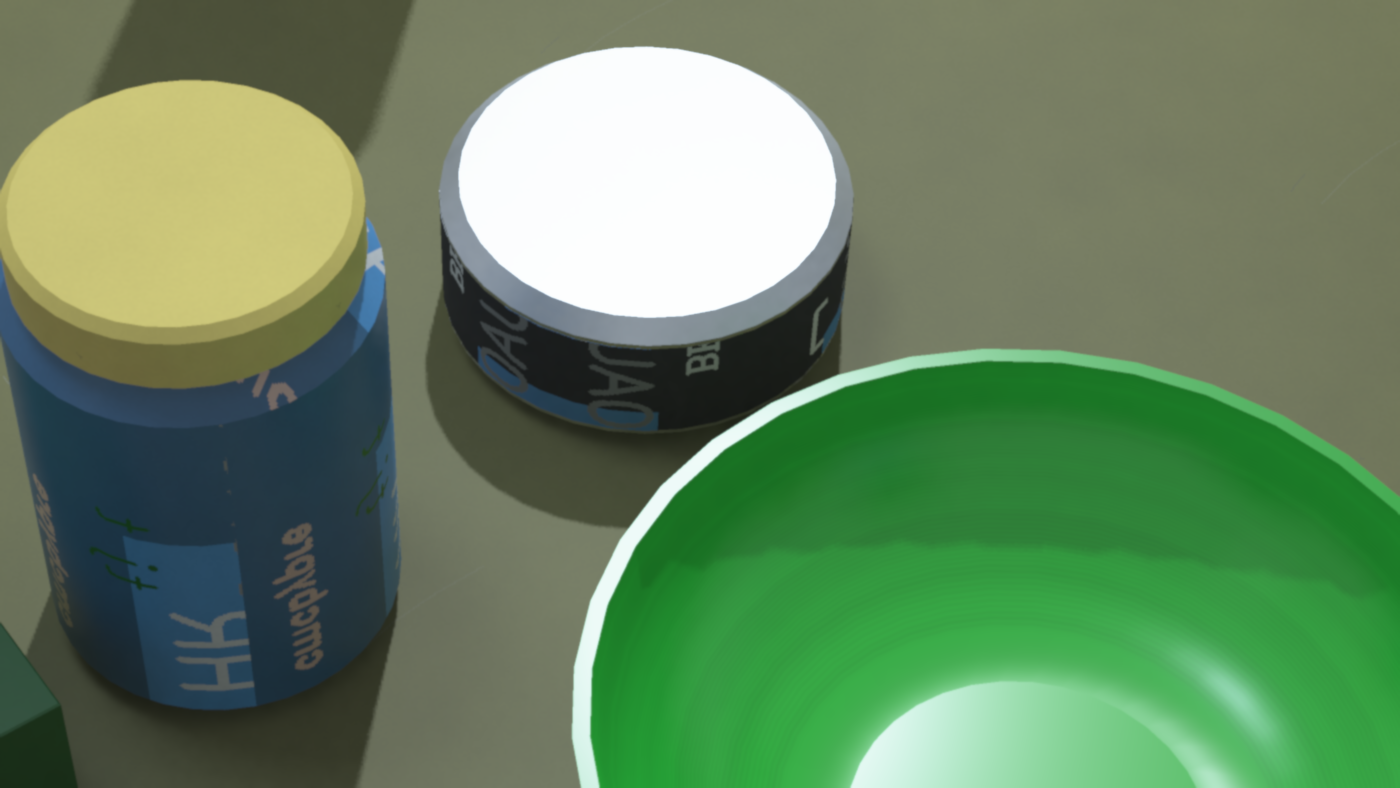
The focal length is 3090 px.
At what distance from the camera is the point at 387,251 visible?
2.177 ft

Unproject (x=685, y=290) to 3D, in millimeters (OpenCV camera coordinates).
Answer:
(-3, -20, 612)

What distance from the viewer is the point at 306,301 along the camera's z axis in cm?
51.1

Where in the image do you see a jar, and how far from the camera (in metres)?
(203,390), 0.515 metres

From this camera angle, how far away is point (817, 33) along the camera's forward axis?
0.713 meters

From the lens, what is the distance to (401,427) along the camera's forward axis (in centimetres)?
63.2

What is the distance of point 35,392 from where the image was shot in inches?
20.63

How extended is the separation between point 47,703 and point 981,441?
0.185m

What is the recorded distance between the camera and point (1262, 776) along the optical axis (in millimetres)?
579

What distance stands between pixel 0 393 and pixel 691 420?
14.2 centimetres

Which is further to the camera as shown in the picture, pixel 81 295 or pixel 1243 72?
pixel 1243 72

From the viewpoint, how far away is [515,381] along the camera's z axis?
0.629 meters

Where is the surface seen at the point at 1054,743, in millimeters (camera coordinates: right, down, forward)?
(67, 66, 583)

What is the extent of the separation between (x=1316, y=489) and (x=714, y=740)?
0.406ft

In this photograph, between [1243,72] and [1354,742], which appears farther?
[1243,72]

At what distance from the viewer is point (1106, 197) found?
68.2cm

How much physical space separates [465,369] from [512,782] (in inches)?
4.03

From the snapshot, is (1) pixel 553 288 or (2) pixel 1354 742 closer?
(2) pixel 1354 742
